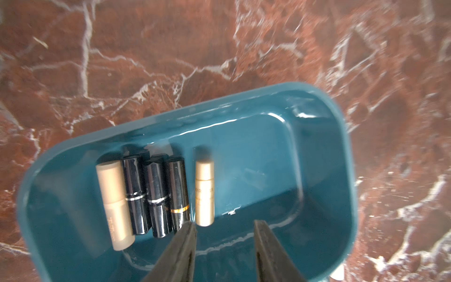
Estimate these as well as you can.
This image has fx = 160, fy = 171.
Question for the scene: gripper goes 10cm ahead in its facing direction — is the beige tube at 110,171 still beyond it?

no

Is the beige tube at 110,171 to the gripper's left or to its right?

It's left for the beige tube at 110,171.

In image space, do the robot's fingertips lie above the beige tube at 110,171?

No.

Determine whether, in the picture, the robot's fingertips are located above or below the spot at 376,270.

In the picture, the robot's fingertips are above the spot at 376,270.

